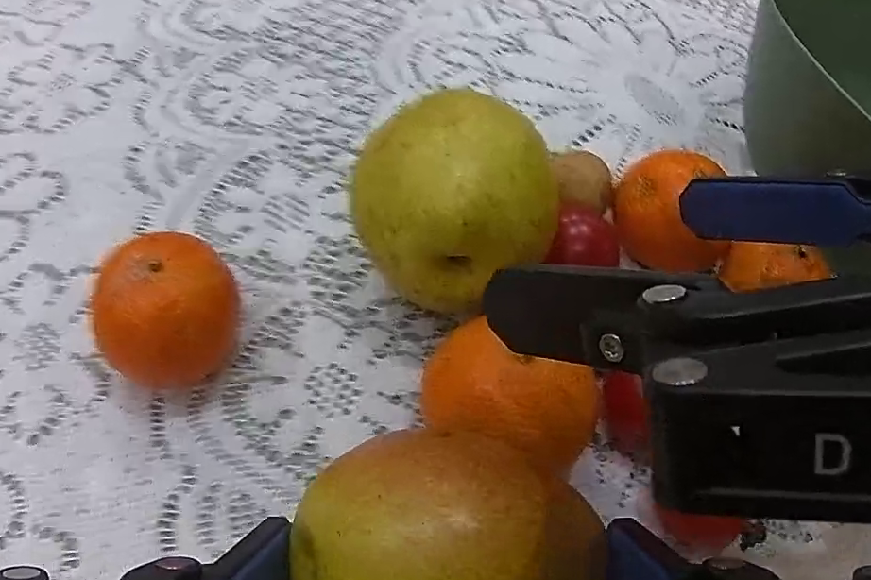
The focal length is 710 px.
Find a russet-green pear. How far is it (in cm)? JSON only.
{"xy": [443, 565], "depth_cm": 11.4}
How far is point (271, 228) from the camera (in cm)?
23.2
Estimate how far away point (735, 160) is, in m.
0.29
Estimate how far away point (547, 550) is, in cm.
12.0
